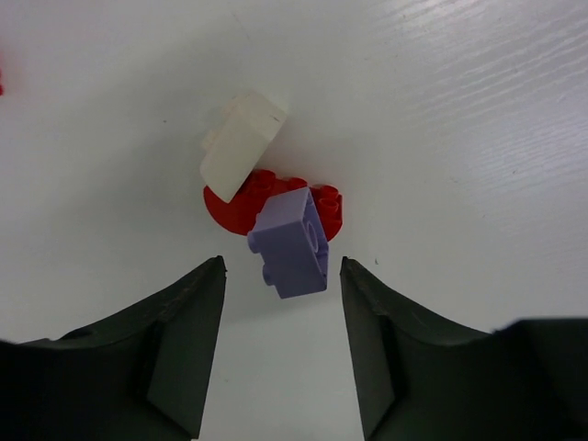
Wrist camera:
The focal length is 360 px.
Prompt: Work out how far the spot at (174, 44) is from the camera's viewpoint. I need it in inches. Digits only.
Response: 6.3

Prompt: Tell me the distance between the spot at (552, 305) and the spot at (5, 130). I need it in inches. Digits only.
Response: 12.3

Prompt: What's the additional depth of the spot at (86, 305) compared with the spot at (5, 130)? I need it in inches. Digits only.
Response: 2.1

Prompt: Determine whether the spot at (13, 180) is positioned farther from the camera than the spot at (424, 81). Answer yes or no.
Response: yes

Prompt: what is distance of the spot at (552, 305) to the camera
I need it in inches. Digits only.
Response: 7.8

Prompt: how far is it the spot at (174, 44) to the spot at (98, 129)
I need it in inches. Digits only.
Response: 2.4

